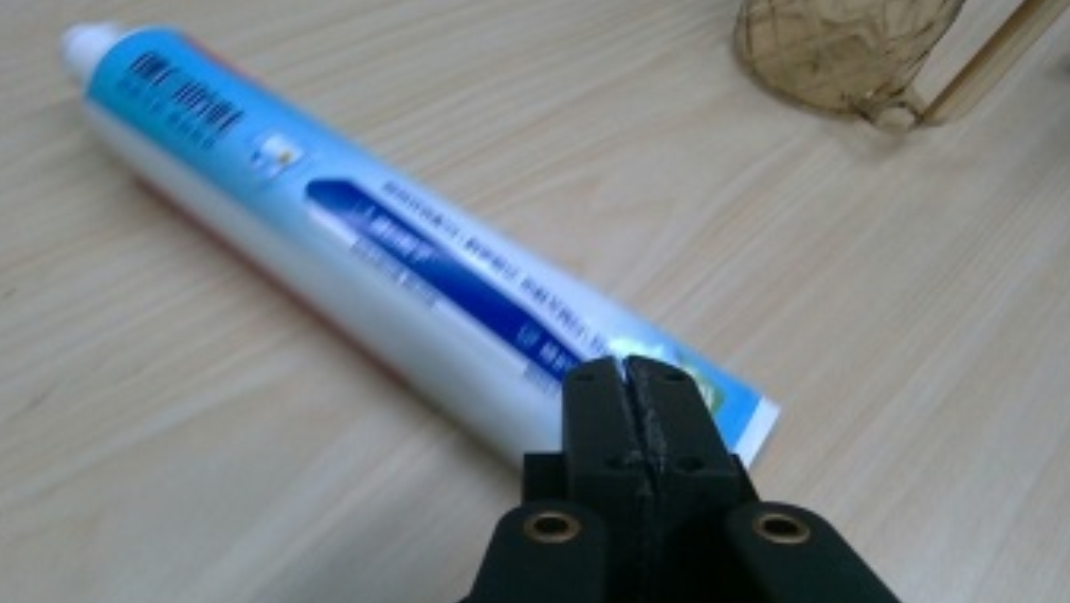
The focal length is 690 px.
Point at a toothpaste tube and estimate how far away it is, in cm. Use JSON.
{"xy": [471, 315], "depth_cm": 15.1}
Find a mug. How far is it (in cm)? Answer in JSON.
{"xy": [836, 42], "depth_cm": 23.7}
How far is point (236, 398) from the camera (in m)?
0.160
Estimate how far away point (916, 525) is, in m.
0.171
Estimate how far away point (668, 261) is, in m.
0.206
